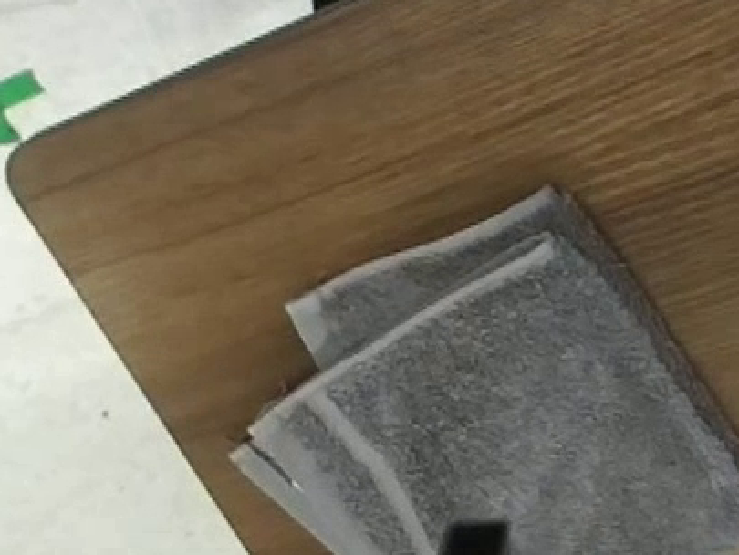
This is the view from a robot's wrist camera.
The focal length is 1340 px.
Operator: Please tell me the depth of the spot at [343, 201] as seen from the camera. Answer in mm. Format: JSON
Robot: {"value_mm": 548}
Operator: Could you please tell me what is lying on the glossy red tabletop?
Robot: The tabletop is actually brown with a wood grain, and folded grey fabric is lying on it.
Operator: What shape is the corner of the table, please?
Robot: The corner of the table is rounded.
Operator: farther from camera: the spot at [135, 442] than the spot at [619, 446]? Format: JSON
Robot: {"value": true}
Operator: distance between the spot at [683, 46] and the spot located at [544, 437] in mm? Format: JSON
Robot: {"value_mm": 162}
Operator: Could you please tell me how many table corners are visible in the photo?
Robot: There is one table corner visible.
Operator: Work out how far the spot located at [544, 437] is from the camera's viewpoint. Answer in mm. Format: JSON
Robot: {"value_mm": 536}
